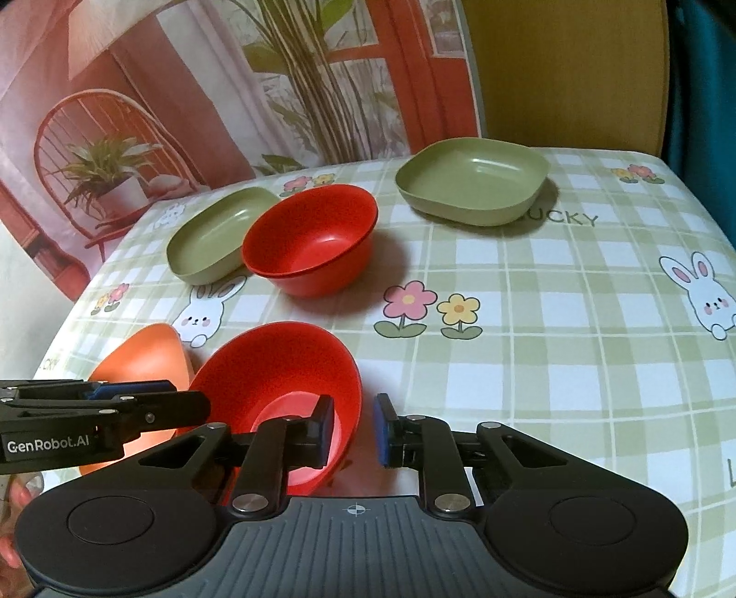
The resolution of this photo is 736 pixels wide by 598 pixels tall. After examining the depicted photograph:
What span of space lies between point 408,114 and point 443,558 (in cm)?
50.7

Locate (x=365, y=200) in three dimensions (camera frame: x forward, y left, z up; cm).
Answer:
(27.6, -1.1, 10.0)

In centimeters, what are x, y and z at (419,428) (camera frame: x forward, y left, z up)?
(9.2, -1.9, -3.0)

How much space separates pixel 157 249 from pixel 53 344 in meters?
0.259

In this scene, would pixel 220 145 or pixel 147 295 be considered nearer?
pixel 147 295

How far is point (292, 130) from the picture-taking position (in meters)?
0.492

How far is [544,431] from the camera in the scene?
17.5 centimetres

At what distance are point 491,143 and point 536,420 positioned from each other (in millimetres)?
313

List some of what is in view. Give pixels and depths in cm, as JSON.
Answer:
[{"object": "printed backdrop", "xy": [184, 92], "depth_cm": 42.7}, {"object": "orange plate", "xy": [143, 354], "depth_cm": 29.8}]

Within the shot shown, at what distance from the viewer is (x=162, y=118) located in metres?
0.467

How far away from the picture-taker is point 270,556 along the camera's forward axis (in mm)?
43

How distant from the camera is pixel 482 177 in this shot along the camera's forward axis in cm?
34.2

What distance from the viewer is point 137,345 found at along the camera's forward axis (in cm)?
29.7

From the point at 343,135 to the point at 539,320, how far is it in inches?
16.42

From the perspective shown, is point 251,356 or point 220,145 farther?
point 220,145

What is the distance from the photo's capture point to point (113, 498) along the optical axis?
0.159 ft

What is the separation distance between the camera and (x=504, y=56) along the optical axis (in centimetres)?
33.3

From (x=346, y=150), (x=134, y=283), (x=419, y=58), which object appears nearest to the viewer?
(x=419, y=58)
